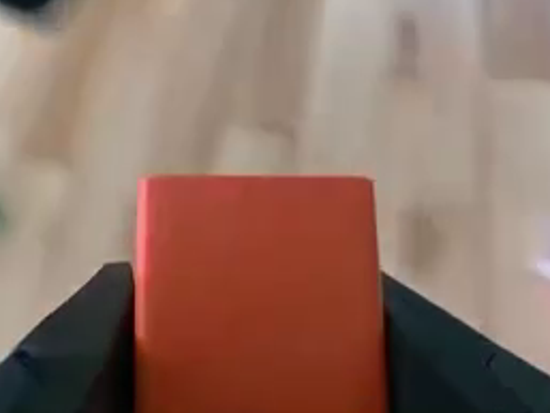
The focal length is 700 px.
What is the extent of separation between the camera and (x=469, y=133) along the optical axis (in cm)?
37.9

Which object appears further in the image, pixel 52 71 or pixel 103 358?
pixel 52 71

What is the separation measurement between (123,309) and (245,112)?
1.039 feet

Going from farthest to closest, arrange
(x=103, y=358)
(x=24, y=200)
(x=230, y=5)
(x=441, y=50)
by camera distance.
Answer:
(x=230, y=5), (x=441, y=50), (x=24, y=200), (x=103, y=358)

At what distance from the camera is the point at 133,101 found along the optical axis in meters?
0.407

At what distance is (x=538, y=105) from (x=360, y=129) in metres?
0.092

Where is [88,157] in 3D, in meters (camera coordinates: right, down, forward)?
(-0.108, -0.028, 0.390)

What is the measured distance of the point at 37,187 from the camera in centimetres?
38.4

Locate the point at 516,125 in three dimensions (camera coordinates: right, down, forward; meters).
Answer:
(0.123, -0.043, 0.379)

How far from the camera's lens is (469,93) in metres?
0.390

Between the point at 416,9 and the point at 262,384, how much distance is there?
14.93 inches

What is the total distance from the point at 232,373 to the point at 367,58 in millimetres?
351

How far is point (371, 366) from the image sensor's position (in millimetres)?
86

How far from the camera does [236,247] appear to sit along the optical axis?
3.10 inches

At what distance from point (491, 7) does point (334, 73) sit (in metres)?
0.099

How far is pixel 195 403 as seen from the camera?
75 millimetres

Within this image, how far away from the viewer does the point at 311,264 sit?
3.13 inches

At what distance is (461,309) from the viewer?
0.336 metres

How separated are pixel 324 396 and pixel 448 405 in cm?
1.4

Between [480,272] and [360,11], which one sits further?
[360,11]

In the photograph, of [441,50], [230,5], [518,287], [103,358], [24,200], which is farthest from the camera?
[230,5]

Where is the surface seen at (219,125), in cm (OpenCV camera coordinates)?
(-3.3, -4.6, 39.4)

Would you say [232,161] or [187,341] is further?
[232,161]
